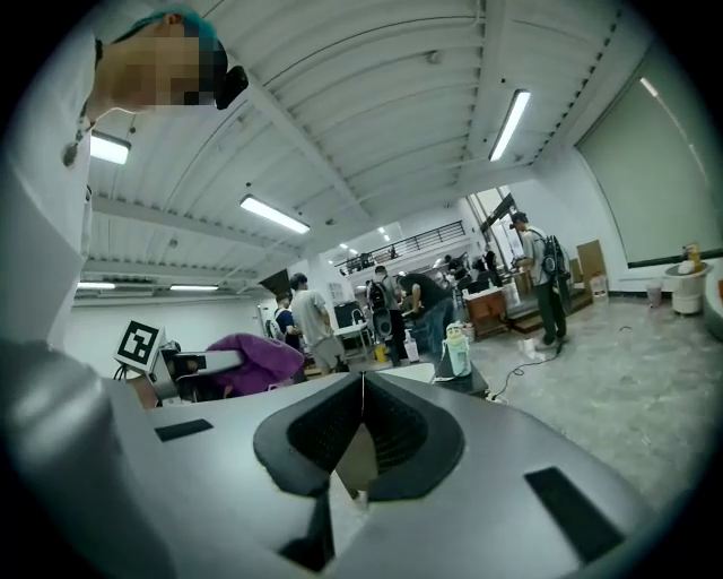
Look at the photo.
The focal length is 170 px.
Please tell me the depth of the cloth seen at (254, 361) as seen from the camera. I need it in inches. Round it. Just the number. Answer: 8
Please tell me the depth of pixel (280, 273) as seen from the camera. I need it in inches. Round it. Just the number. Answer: 173
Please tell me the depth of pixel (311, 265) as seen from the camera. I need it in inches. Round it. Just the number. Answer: 153
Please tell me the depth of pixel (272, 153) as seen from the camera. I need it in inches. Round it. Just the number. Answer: 54
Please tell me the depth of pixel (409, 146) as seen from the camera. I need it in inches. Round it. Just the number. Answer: 69
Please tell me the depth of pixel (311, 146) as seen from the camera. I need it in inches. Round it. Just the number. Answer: 51
